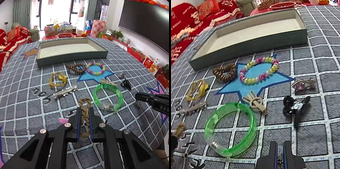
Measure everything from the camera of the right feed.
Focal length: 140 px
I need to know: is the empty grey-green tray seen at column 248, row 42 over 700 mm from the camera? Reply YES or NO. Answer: NO
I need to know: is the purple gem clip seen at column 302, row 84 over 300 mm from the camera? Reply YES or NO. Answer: NO
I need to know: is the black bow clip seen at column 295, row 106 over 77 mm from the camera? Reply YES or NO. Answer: YES
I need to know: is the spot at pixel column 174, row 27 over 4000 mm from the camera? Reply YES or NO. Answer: NO
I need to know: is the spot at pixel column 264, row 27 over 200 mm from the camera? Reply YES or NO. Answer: YES
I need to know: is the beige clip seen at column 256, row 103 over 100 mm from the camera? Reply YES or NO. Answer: YES
